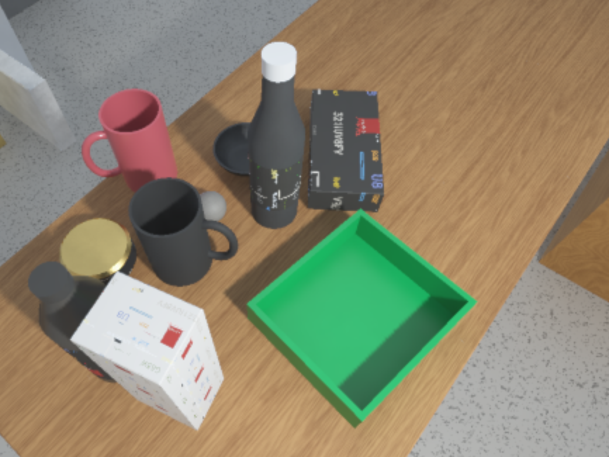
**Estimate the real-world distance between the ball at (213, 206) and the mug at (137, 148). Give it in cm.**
11 cm

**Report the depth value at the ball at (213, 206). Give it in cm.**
56 cm

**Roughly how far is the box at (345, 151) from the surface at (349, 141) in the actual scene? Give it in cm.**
2 cm

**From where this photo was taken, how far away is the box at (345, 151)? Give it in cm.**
61 cm

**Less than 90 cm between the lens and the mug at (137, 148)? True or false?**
true

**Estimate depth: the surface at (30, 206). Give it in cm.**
151 cm

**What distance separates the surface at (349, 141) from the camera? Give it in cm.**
62 cm

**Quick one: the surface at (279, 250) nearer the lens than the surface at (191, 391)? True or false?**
false

